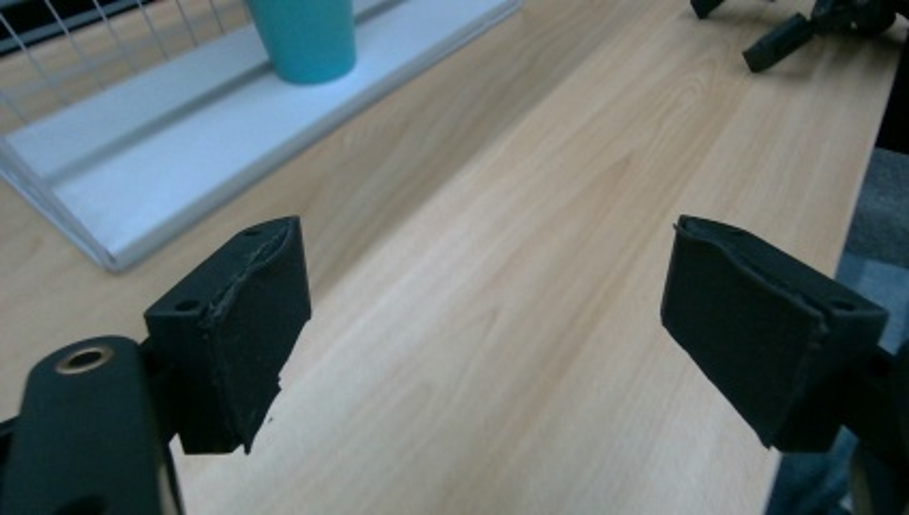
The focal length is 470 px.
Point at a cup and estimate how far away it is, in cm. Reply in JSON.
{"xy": [303, 37], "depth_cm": 30.1}
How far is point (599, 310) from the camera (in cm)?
22.4
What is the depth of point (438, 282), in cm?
23.6
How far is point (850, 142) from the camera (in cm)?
30.4
